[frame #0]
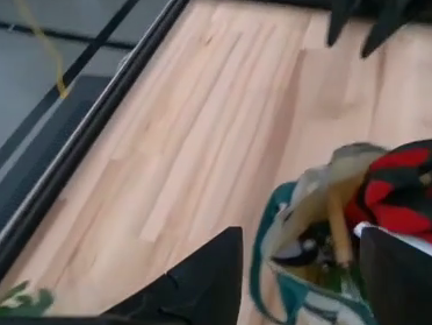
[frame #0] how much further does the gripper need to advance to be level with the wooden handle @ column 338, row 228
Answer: 22.7 centimeters
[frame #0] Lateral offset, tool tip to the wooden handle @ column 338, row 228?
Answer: right 5.4 centimeters
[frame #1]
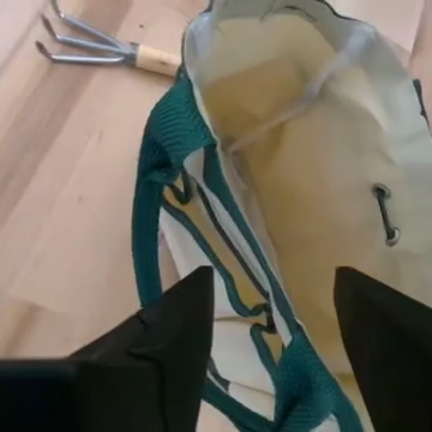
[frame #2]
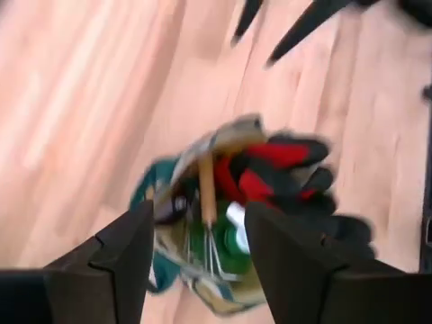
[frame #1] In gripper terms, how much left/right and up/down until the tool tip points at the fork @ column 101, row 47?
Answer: left 11.3 centimeters / up 7.7 centimeters
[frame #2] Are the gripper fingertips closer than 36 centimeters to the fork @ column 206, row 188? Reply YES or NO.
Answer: YES
